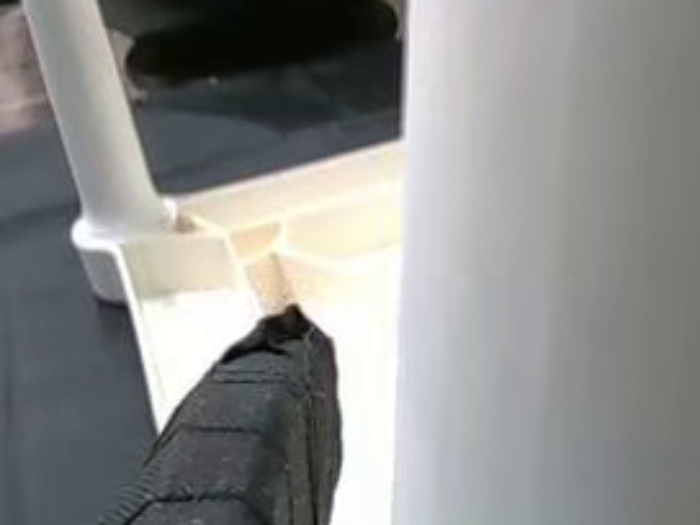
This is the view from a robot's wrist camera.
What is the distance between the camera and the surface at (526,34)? 50 millimeters
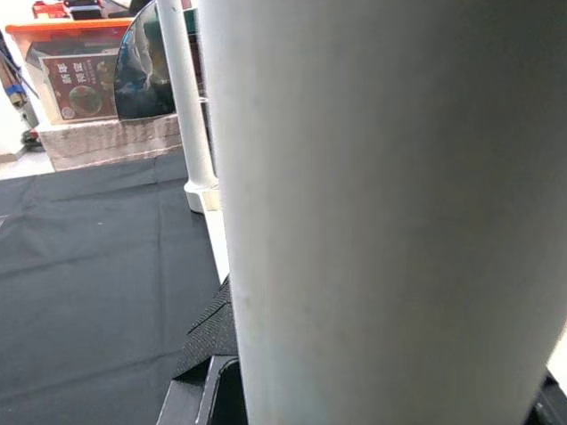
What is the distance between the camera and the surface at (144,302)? 381 millimeters
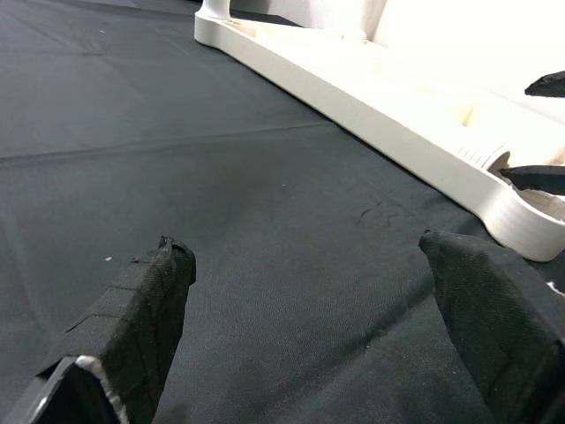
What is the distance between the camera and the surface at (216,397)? 145 millimeters
